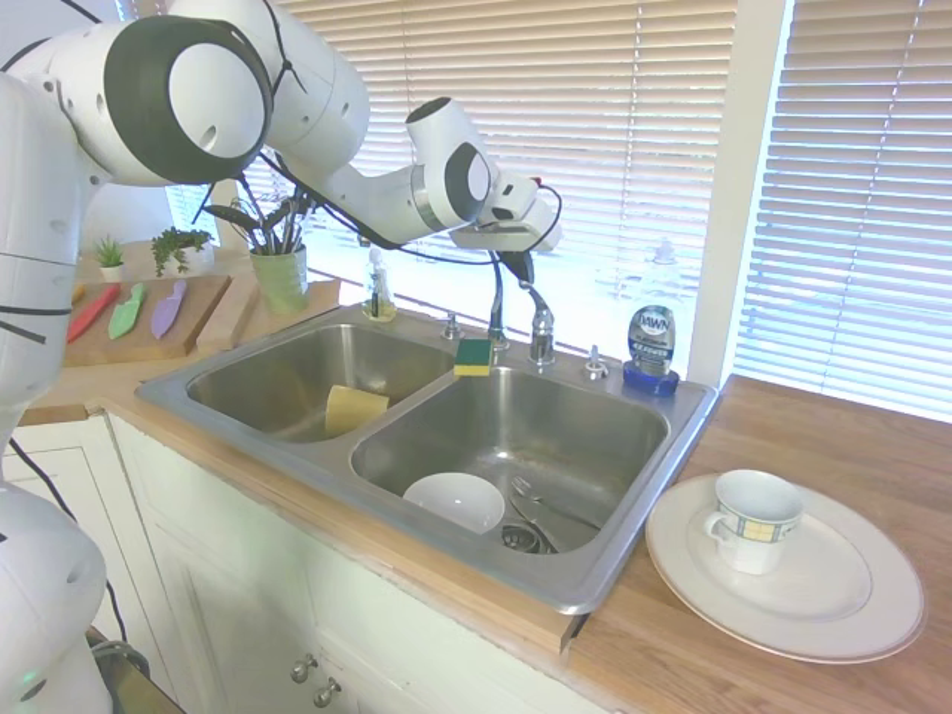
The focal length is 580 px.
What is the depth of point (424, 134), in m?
0.74
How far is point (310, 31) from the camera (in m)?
0.50
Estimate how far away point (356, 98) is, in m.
0.54
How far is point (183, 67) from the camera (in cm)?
35.4
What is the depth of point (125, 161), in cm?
39.1
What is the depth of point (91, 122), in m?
0.37
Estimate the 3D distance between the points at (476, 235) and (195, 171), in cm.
57.6
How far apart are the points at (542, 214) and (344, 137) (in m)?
0.35
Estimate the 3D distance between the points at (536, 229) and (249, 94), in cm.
49.5
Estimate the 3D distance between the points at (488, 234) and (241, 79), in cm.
55.0
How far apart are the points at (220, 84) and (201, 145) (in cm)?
4.0
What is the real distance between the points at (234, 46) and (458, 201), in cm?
36.0
